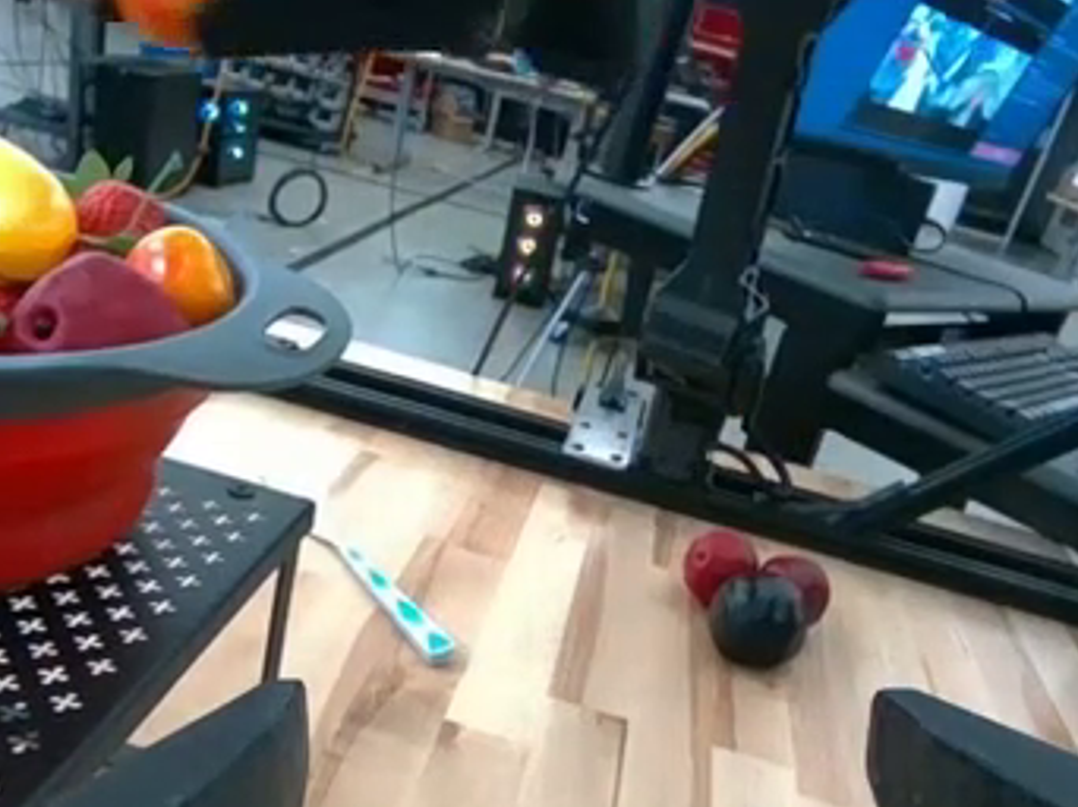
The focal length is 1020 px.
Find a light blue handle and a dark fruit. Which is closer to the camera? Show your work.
Light blue handle: at (417, 628), depth: about 44.1 cm
Dark fruit: at (761, 606), depth: about 50.4 cm
Comparison: 44.1 < 50.4
Closer: light blue handle
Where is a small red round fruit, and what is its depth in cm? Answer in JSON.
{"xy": [720, 559], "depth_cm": 54.0}
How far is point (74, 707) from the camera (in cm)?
21.6
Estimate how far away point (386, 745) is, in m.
0.384
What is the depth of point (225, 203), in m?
3.166
